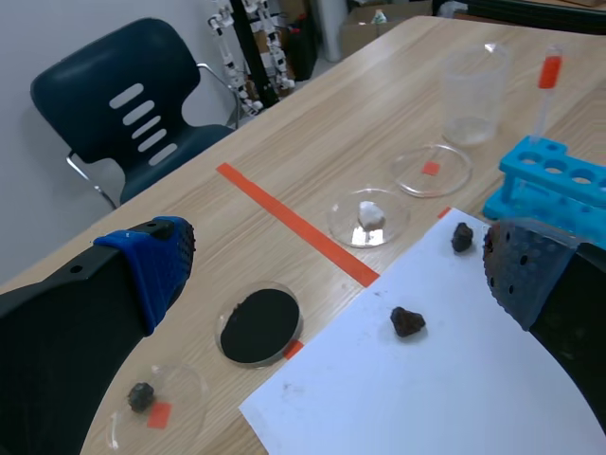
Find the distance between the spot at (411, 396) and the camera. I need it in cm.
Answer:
Roughly 29.0 cm from the viewpoint.
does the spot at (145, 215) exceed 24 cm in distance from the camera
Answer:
yes
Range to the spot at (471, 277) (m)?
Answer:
That's 0.345 m.
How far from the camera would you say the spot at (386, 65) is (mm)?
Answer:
That's 653 mm.
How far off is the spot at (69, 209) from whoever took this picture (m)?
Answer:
1.064 m.
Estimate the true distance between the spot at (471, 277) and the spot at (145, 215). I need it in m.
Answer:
They're about 0.432 m apart.
